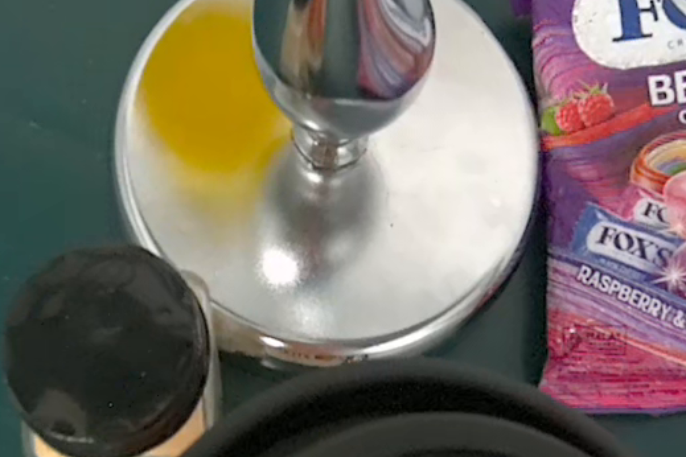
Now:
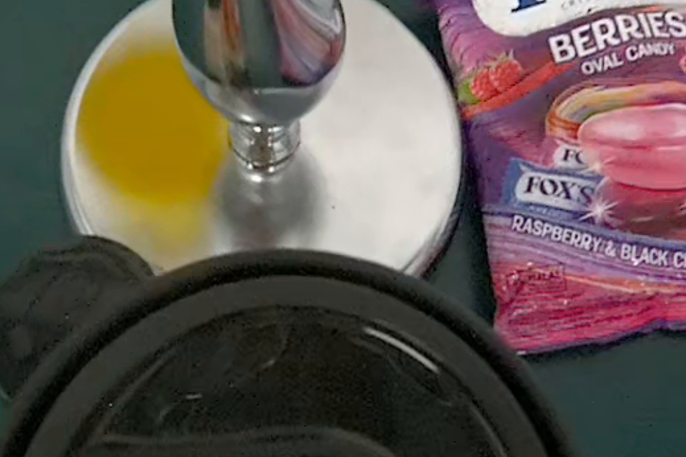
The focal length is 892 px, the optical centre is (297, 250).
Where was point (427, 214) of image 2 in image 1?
[489, 247]
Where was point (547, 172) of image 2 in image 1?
[625, 225]
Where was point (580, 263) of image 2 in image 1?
[645, 329]
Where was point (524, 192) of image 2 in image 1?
[596, 242]
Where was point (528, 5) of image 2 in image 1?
[631, 37]
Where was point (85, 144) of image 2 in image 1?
[143, 110]
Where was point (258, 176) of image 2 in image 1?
[317, 176]
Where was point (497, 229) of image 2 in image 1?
[561, 275]
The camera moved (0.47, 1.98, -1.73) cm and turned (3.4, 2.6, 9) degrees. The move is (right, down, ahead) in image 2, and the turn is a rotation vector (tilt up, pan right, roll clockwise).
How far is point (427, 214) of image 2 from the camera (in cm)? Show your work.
Match in image 1: (489, 247)
Lens distortion: small
Corrected for the turn = (489, 247) rotated by (-3.4, -2.6, -9) degrees = (449, 273)
Parallax in y = 273 - 214 = 59 px
Pixels from centre = 273 - 250 = 23 px
Depth = (focal length · move down - pixels from centre · move ahead) / parallax = (892 · 1.98 - 23 · (-1.73)) / 59 = (1766.16 - (-39.79)) / 59 = 1805.95 / 59 = 30.6 cm
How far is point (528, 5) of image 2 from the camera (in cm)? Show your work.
Match in image 1: (631, 37)
Lens distortion: small, but non-square pixels can throw off triangulation
Depth by eye ≈ 34.5 cm
